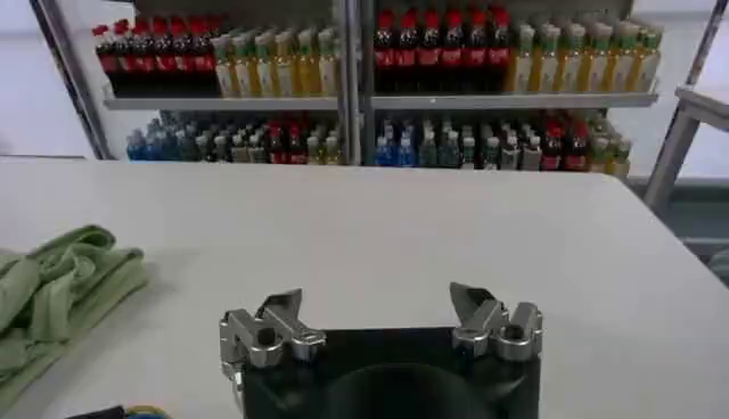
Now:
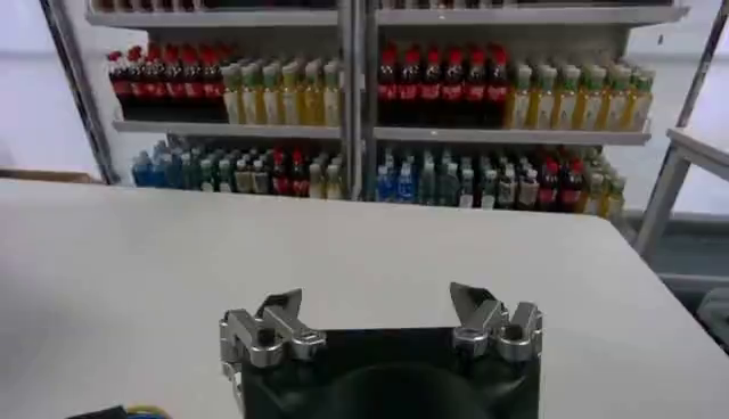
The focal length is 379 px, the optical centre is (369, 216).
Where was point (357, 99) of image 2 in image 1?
[353, 68]
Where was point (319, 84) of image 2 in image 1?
[314, 53]
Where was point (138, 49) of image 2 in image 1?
[124, 22]
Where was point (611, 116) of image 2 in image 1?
[617, 77]
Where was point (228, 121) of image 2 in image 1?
[221, 95]
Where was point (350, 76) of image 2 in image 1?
[345, 44]
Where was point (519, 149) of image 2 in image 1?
[522, 115]
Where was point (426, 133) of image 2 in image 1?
[425, 102]
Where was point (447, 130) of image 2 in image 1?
[446, 97]
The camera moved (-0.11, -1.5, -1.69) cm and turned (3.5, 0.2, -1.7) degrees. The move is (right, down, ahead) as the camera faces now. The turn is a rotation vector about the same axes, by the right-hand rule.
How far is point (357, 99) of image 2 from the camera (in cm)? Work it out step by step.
In image 1: (353, 68)
Lens distortion: small
Without the rotation = (353, 68) rotated by (-3.5, -0.2, 1.7) degrees = (356, 94)
Disparity in y = 94 - 99 = -5 px, too small to triangulate
Depth ≈ 117.1 cm
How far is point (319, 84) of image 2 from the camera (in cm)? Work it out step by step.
In image 1: (314, 53)
Lens distortion: small
Without the rotation = (314, 53) rotated by (-3.5, -0.2, 1.7) degrees = (318, 78)
Disparity in y = 78 - 84 = -6 px, too small to triangulate
Depth ≈ 129.2 cm
